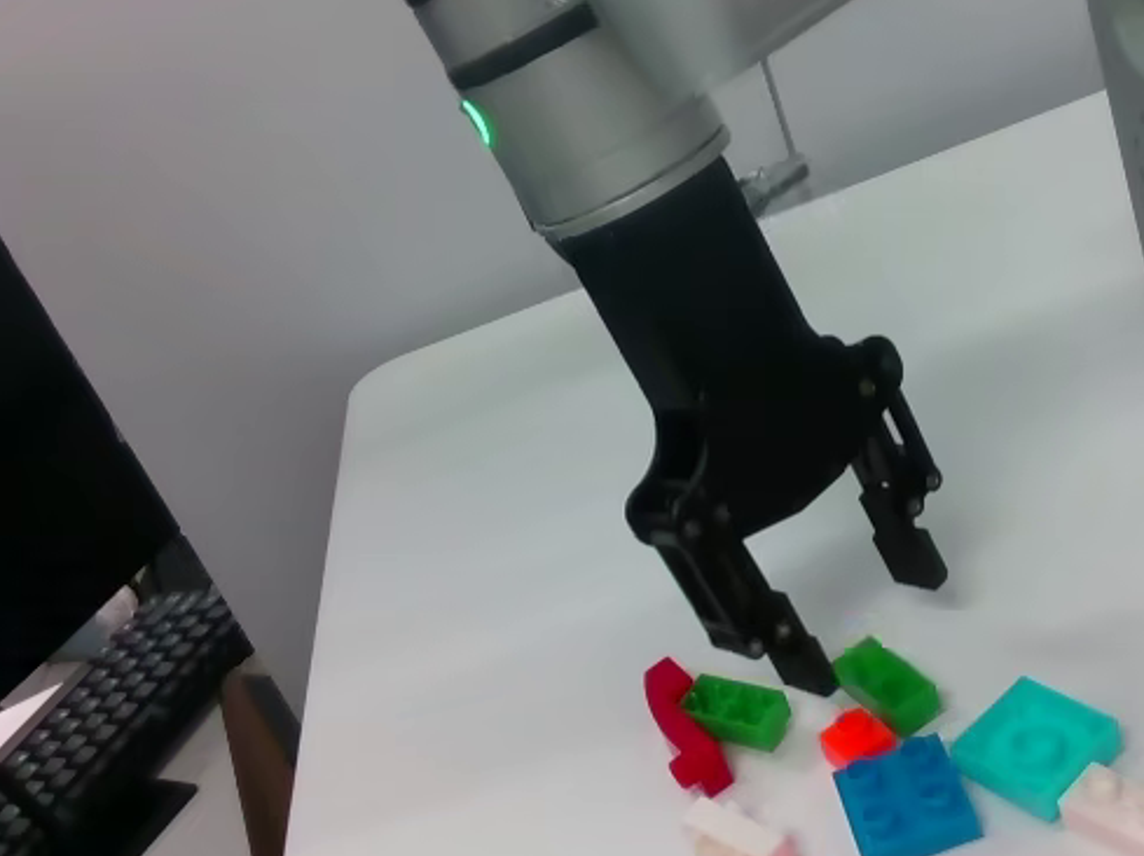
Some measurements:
check: width of the green block @ (887,679) < 0.007 m? Format: JSON
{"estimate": false}
